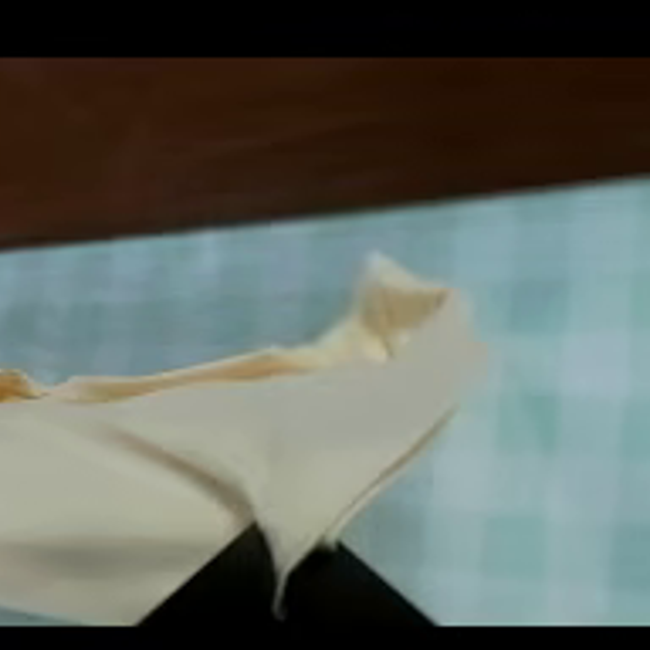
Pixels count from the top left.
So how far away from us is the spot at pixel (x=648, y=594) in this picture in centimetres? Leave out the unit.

46.2

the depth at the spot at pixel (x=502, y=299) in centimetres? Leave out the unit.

53.2

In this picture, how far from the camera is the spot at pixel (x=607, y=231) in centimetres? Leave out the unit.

51.1

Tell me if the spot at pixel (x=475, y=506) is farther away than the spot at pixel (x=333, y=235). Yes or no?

no

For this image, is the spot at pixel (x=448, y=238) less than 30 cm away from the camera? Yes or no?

no

